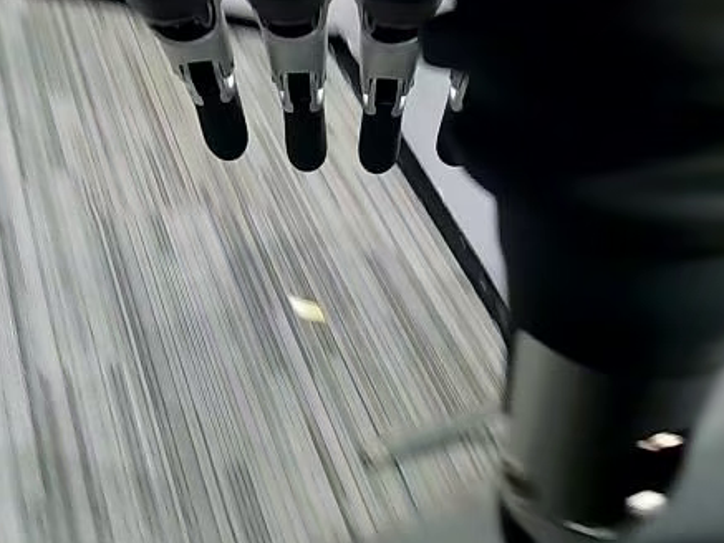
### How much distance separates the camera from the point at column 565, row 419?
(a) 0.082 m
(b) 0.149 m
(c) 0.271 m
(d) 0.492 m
(a)

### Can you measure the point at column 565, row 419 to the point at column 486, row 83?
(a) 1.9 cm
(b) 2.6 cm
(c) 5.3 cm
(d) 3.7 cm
(c)

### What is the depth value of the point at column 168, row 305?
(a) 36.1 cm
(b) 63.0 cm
(b)

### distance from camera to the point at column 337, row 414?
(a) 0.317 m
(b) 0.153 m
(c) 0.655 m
(c)

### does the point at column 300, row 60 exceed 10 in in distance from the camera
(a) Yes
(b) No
(b)

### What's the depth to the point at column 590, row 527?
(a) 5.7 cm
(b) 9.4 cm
(b)

